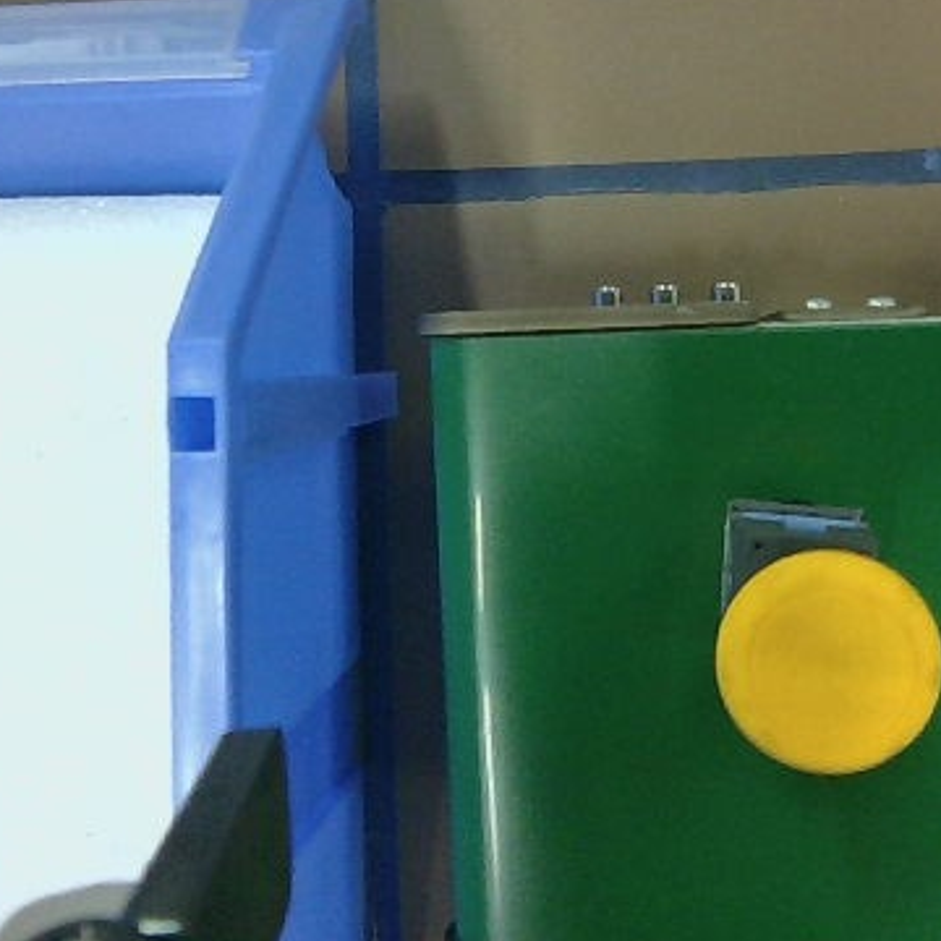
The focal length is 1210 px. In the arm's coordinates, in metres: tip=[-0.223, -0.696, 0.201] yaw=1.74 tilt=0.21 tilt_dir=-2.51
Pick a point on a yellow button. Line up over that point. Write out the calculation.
Yellow button: pixel (827, 649)
Where the gripper would land: (662, 604)
Offset right in the image ≈ 0.035 m
Offset up in the image ≈ -0.007 m
Image right, in the arm's axes = (cos(yaw), sin(yaw)) = (cos(1.74), sin(1.74)) = (-0.168, 0.986)
Image up, in the arm's axes = (-sin(yaw), cos(yaw)) = (-0.986, -0.168)
Move = offset right · image right + offset up · image up = 0.035 · (-0.168, 0.986) + (-0.007) · (-0.986, -0.168) = (0.001, 0.036) m
Target = tip + move = (-0.223, -0.696) + (0.001, 0.036) = (-0.222, -0.660) m
Distance to move = √(0.001² + 0.036²) = 0.036 m
Already lined up (within 0.02 m)? 0.036 ≥ 0.02, so no
